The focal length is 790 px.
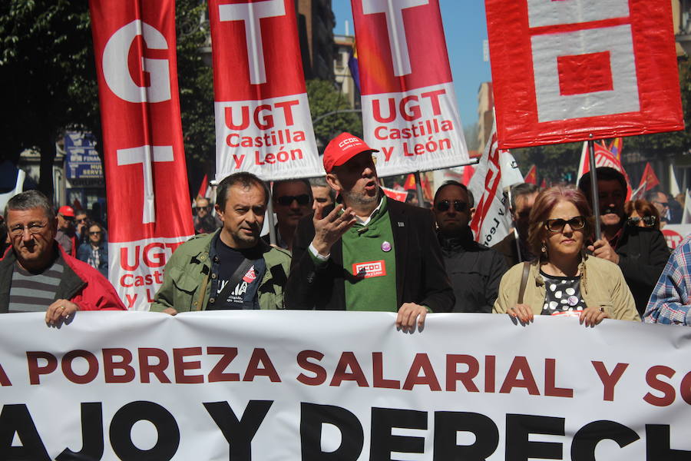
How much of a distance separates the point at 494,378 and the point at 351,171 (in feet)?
3.67

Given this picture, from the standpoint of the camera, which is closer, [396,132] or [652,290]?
[652,290]

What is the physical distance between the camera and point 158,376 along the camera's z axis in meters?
3.61

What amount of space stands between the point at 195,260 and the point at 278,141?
58.4 inches

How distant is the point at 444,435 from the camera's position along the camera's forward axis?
3439 millimetres

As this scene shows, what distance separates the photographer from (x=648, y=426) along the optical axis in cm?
332

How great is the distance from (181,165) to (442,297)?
2.32 m

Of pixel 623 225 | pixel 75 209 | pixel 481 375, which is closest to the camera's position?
pixel 481 375

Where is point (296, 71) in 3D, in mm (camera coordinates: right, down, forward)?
(-326, -1061, 5316)

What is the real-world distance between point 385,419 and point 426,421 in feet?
0.59

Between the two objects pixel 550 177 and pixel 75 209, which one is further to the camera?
pixel 550 177

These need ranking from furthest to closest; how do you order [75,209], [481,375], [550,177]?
[550,177] → [75,209] → [481,375]

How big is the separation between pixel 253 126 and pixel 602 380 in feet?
9.31

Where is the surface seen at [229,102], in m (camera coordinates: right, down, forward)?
(-0.76, -0.84, 5.23)

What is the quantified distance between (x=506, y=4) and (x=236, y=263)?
2.11 m

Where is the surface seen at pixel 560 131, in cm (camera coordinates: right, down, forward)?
(120, -56, 446)

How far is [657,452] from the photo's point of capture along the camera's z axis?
10.8 feet

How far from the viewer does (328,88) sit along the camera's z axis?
49938 mm

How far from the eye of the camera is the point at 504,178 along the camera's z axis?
754cm

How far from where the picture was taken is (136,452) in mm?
3559

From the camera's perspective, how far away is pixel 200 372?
3.61m

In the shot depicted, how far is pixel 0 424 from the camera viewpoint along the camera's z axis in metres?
3.61

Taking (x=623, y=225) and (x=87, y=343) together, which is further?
(x=623, y=225)
